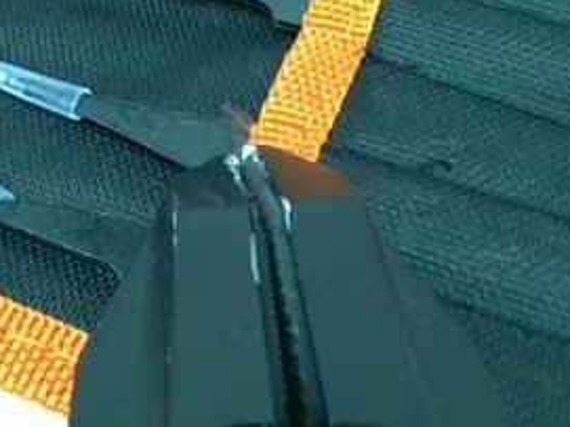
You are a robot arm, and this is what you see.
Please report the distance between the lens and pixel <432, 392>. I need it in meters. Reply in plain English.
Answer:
Along the camera's viewing axis, pixel <432, 392> is 0.064 m out.
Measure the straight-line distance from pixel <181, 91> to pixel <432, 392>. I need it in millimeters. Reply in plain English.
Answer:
The Euclidean distance from pixel <181, 91> to pixel <432, 392> measures 71 mm.
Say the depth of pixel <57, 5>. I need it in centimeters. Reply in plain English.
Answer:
Pixel <57, 5> is at a depth of 13.3 cm.
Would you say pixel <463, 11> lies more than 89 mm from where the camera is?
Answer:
yes
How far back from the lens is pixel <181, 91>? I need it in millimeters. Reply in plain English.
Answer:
Seen from the camera, pixel <181, 91> lies at a depth of 123 mm.
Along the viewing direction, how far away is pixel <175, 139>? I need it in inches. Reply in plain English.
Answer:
Pixel <175, 139> lies at roughly 4.5 in from the camera.
